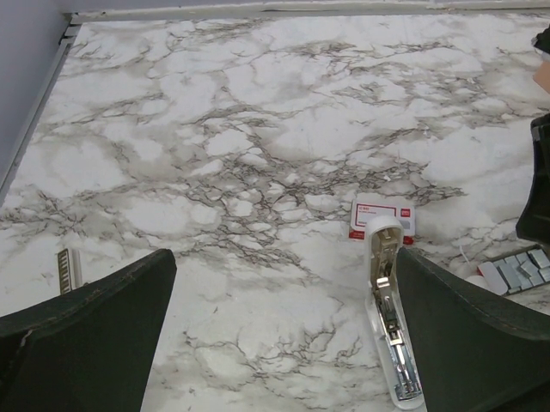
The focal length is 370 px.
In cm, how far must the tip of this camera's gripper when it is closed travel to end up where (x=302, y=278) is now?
24.2

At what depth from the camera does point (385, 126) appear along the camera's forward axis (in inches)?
18.41

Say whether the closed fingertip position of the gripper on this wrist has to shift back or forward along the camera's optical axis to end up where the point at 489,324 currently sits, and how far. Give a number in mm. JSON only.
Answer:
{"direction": "back", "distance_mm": 75}

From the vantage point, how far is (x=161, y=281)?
5.35 inches

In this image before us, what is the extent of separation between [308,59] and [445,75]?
0.193 m

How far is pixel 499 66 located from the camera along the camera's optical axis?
0.500m

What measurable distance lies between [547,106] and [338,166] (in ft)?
0.959

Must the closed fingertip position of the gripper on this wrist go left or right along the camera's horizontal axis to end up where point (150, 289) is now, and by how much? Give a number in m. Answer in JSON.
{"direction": "left", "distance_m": 0.045}

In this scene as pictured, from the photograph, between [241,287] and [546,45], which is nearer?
[546,45]

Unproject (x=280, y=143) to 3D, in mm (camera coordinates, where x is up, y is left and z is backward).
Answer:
(78, -8, -470)

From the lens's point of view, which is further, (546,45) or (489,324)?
(546,45)

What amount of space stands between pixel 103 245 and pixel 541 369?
0.435 m

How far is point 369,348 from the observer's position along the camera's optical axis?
0.344 m

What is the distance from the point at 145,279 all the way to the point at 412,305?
90 mm

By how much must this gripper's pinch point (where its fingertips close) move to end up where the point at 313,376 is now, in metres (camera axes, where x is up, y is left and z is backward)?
(-0.136, -0.032, -0.189)

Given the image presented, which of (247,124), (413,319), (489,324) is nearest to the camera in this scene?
(489,324)

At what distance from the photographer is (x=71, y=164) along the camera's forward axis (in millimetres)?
484

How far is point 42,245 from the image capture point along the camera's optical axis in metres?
0.433

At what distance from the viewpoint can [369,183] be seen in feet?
1.411

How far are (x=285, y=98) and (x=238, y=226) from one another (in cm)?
19.7

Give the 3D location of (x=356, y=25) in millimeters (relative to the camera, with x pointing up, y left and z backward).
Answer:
(279, -126, -566)

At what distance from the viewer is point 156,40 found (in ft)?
1.925

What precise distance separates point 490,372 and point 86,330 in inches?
3.57

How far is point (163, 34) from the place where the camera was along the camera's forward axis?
593mm

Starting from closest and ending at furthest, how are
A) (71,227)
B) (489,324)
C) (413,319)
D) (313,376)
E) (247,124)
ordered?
1. (489,324)
2. (413,319)
3. (313,376)
4. (71,227)
5. (247,124)

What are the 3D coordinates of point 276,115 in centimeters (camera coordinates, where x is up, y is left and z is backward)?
(11.9, -0.2, -49.2)
